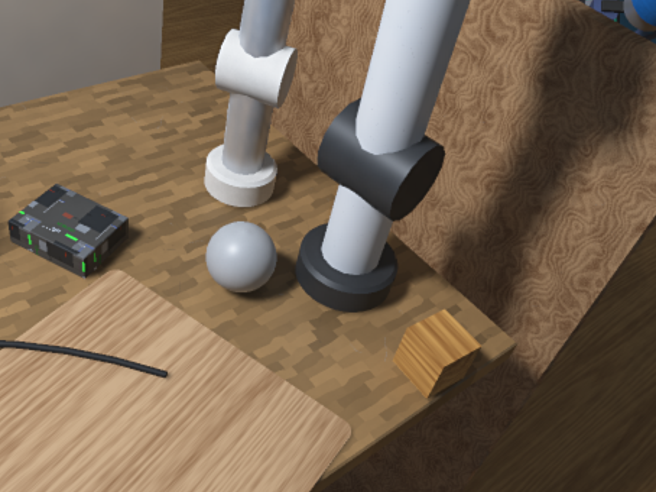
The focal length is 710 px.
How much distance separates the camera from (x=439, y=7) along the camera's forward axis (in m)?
0.49

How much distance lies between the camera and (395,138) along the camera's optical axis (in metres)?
0.57

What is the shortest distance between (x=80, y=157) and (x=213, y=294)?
0.24m

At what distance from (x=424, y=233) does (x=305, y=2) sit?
34.6cm

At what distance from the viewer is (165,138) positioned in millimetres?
828

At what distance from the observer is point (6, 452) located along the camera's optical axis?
51.5cm

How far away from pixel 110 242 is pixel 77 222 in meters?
0.04

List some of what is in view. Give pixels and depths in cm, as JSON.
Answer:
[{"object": "box", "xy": [68, 230], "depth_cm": 65.2}, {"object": "ball", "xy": [240, 256], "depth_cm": 63.4}, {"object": "cube", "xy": [435, 353], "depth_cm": 61.2}]

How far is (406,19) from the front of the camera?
1.653 ft

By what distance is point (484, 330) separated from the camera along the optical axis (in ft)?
2.33

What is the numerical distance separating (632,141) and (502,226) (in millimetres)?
189

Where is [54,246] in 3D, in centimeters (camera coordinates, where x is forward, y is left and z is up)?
(64.0, 25.1, -0.1)

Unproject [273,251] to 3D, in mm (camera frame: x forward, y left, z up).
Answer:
(658, 51, -5)

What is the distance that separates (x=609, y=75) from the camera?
68.0 cm

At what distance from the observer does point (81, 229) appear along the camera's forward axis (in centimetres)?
65.7
